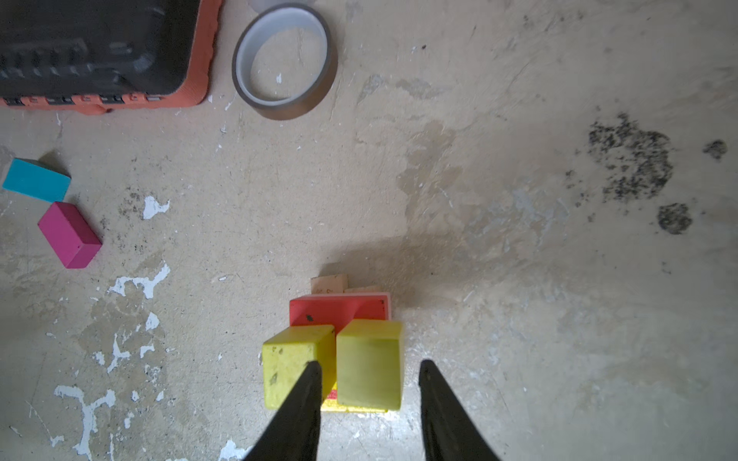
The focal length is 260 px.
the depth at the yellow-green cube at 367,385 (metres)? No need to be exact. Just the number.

0.12

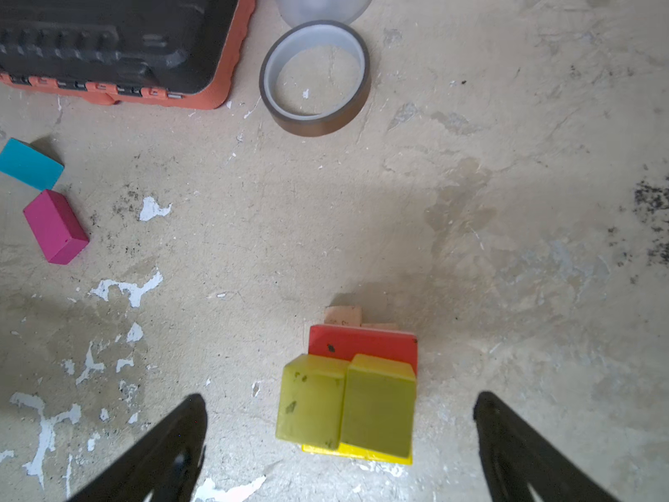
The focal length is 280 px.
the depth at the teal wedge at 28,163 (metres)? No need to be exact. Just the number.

0.26

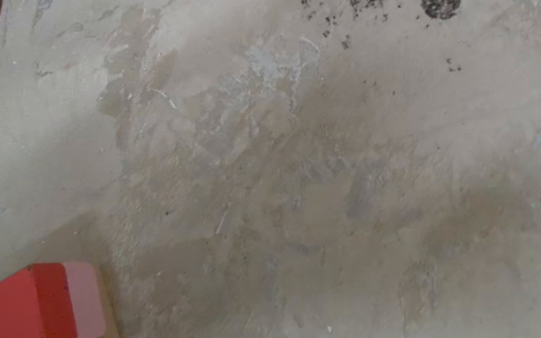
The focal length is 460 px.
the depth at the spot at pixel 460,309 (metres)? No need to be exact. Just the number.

0.17

